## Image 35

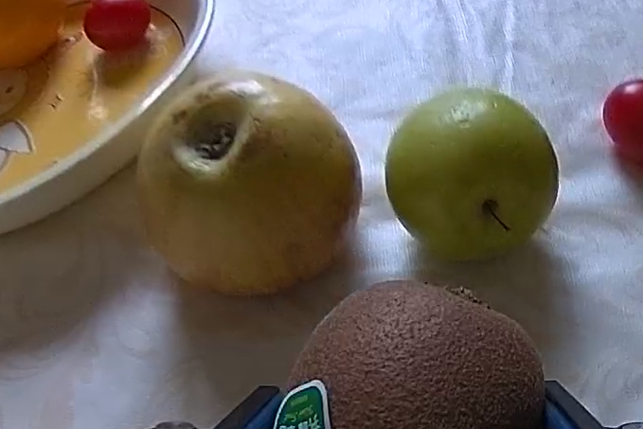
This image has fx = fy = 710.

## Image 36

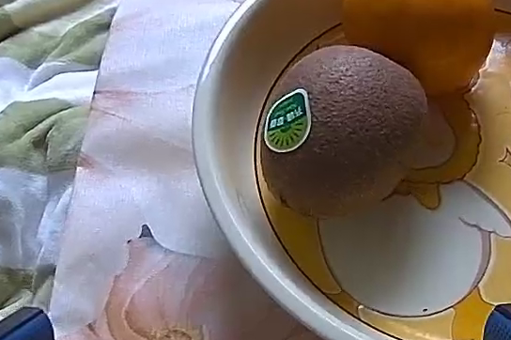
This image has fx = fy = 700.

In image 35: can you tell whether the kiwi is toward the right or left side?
Right.
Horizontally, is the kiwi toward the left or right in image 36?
Right.
